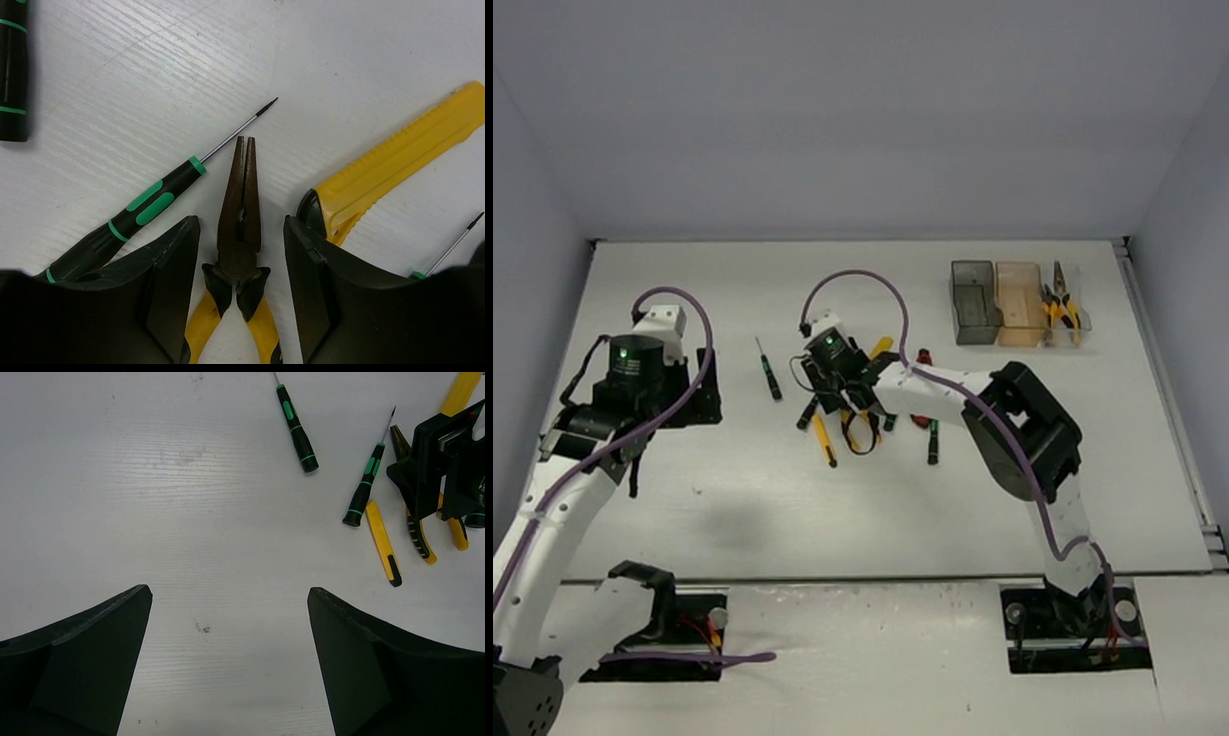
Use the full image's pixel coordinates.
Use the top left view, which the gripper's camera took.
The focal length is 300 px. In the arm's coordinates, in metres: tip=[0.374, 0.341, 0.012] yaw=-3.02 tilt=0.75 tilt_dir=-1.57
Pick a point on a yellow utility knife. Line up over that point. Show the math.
Yellow utility knife: at (402, 155)
Where the gripper would land: (240, 222)
Gap right in the image ≈ 0.083 m
Gap up in the image ≈ 0.033 m
Image right, in the arm's axes = (cos(yaw), sin(yaw)) = (cos(-3.02), sin(-3.02)) = (-0.993, -0.121)
Image up, in the arm's axes = (-sin(yaw), cos(yaw)) = (0.121, -0.993)
Move = gap right * image right + gap up * image up = 0.083 * (-0.993, -0.121) + 0.033 * (0.121, -0.993) = (-0.078, -0.043) m
New position = tip + move = (0.374, 0.341) + (-0.078, -0.043) = (0.296, 0.298) m
Length of the move = sqrt((-0.078)^2 + (-0.043)^2) = 0.089 m
Lined up before the move (within 0.02 m)? 0.089 >= 0.02, so no
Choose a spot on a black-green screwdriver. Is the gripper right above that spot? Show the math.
Black-green screwdriver: at (150, 203)
Where the gripper would land: (240, 222)
Gap right in the image ≈ -0.042 m
Gap up in the image ≈ 0.012 m
Image right, in the arm's axes = (cos(yaw), sin(yaw)) = (cos(-3.02), sin(-3.02)) = (-0.993, -0.121)
Image up, in the arm's axes = (-sin(yaw), cos(yaw)) = (0.121, -0.993)
Move = gap right * image right + gap up * image up = -0.042 * (-0.993, -0.121) + 0.012 * (0.121, -0.993) = (0.043, -0.007) m
New position = tip + move = (0.374, 0.341) + (0.043, -0.007) = (0.417, 0.334) m
Length of the move = sqrt(0.043^2 + (-0.007)^2) = 0.044 m
Lined up (within 0.02 m)? 0.044 >= 0.02, so no
